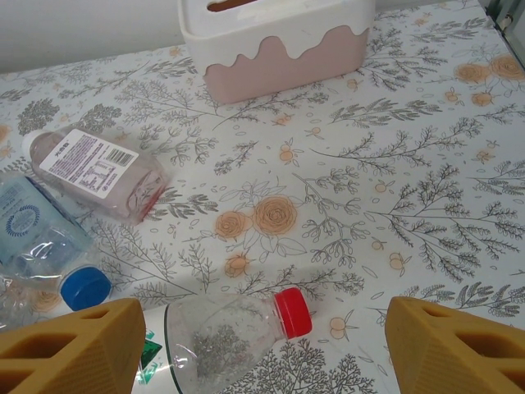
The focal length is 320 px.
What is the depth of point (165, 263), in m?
0.284
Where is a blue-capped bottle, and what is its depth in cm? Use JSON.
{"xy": [47, 252], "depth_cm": 25.2}
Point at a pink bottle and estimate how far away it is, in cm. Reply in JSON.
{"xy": [113, 180], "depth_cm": 28.6}
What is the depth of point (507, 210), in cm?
25.8
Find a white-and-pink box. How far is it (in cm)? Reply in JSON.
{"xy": [254, 48], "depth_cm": 30.8}
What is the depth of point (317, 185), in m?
0.298
